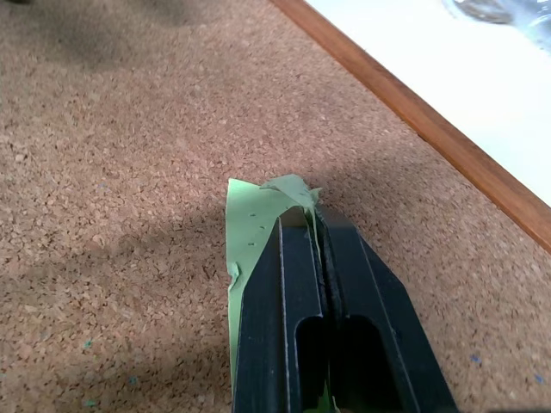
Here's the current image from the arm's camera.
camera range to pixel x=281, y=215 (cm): 9
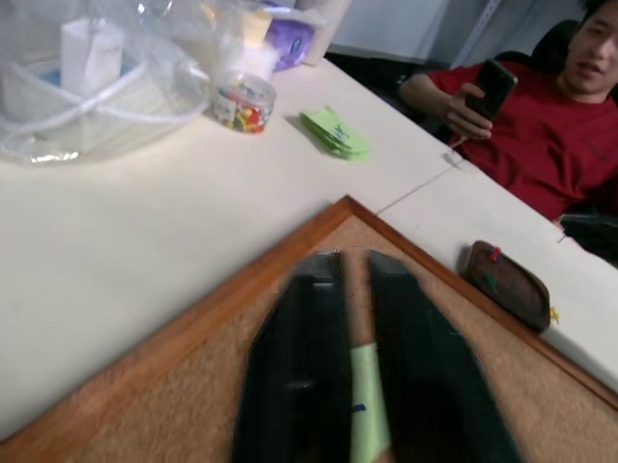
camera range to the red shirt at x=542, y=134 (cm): 86
